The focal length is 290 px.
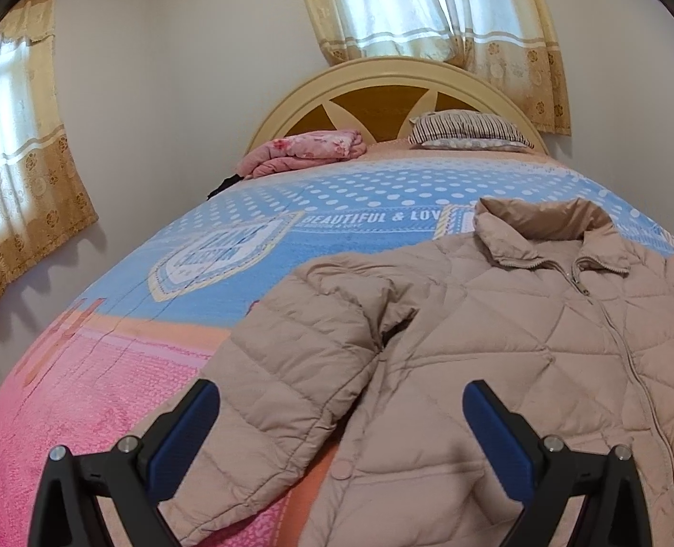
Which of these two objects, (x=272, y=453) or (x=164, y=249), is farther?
(x=164, y=249)

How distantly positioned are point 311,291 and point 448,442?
0.186m

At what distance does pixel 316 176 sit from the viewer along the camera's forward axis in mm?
1014

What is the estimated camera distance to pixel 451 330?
0.221m

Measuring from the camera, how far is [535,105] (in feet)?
3.954

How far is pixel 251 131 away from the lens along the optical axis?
5.737ft

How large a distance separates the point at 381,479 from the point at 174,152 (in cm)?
230.0

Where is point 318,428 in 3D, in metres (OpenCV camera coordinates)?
(-0.013, 0.104, 0.177)

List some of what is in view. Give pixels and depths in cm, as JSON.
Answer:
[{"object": "striped pillow", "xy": [466, 128], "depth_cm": 118.2}, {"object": "folded pink blanket", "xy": [304, 152], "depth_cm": 119.1}, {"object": "beige quilted puffer jacket", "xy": [514, 335], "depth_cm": 20.3}, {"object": "bed", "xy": [233, 268], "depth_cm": 47.3}, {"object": "arched headboard", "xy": [395, 76], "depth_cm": 134.9}]

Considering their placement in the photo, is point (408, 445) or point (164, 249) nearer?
point (408, 445)

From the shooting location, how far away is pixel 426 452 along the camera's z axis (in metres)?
0.140

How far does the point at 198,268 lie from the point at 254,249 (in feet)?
0.374

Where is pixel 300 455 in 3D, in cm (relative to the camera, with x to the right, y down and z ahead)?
(-2.5, 12.3, 16.9)

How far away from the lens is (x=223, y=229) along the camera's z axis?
68.6 centimetres

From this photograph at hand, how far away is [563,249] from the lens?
0.338 m

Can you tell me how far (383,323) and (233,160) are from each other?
6.535ft

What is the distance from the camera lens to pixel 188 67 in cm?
153.9

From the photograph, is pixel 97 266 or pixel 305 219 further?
pixel 97 266
